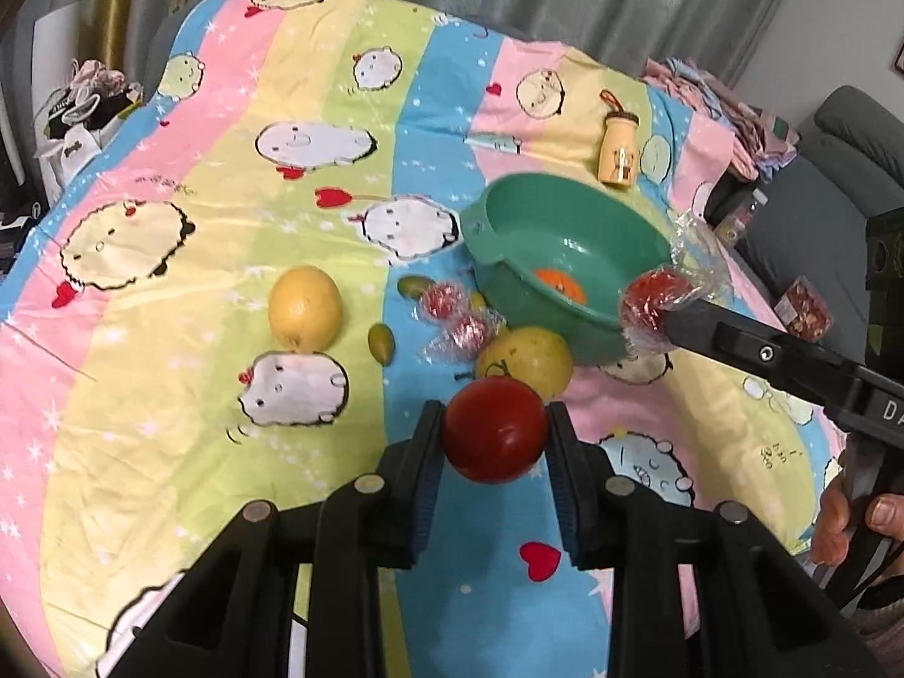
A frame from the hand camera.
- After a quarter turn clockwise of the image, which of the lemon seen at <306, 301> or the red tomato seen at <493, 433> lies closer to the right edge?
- the lemon
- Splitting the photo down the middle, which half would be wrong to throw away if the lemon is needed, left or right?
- left
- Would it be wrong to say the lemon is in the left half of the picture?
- no
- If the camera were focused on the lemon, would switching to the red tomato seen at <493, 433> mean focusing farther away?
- no
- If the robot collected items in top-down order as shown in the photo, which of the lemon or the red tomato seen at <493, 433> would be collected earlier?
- the lemon
